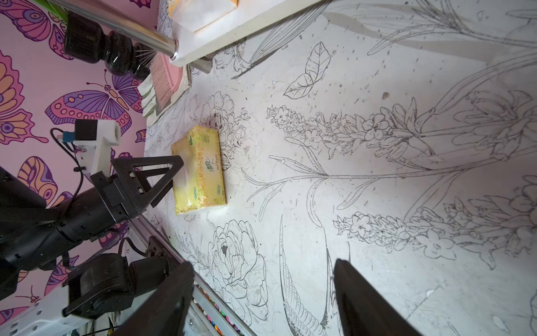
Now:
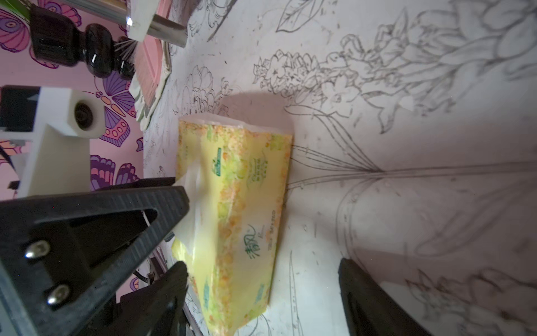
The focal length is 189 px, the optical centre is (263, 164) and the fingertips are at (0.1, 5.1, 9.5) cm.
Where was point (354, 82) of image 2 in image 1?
[320, 134]
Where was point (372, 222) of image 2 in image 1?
[322, 197]
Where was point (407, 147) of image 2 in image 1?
[337, 166]
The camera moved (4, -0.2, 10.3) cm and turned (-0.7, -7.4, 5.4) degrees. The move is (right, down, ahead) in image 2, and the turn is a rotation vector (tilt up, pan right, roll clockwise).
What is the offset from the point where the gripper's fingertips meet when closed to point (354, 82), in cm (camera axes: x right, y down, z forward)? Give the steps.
Match in image 1: (320, 134)
Lens distortion: small
Corrected for the turn = (320, 134) rotated by (0.7, 7.4, -5.4) degrees = (345, 123)
Shift in y = 123 - 82 = 41 px
Pixels from centre = 123 - 164 = -41 px
Depth = (focal length · move down - pixels from centre · move ahead) / shift = (189 · (-0.2) - (-41) · 10.3) / 41 = (-37.8 - (-422.3)) / 41 = 384.5 / 41 = 9.4 cm
Right of the camera ≈ 4.5 cm
Down from the camera ≈ -3.8 cm
Offset = (right, down, depth) - fingertips = (4.5, -3.8, 9.4) - (0.1, 5.1, 9.5) = (4.4, -8.9, -0.1) cm
Is that point where the fingertips would close? no
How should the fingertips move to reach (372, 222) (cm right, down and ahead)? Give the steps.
Match in image 1: (322, 197)
Lens distortion: small
Corrected for the turn = (322, 197) rotated by (0.7, 7.4, -5.4) degrees = (353, 189)
Shift in y = 189 - 222 = -33 px
Pixels from centre = 189 - 164 = 25 px
Depth = (focal length · move down - pixels from centre · move ahead) / shift = (189 · (-0.2) - 25 · 10.3) / (-33) = (-37.8 - 257.5) / (-33) = -295.3 / (-33) = 8.9 cm
Right of the camera ≈ 5.2 cm
Down from the camera ≈ 2.6 cm
Offset = (right, down, depth) - fingertips = (5.2, 2.6, 8.9) - (0.1, 5.1, 9.5) = (5.1, -2.5, -0.6) cm
Is that point where the fingertips would close? no
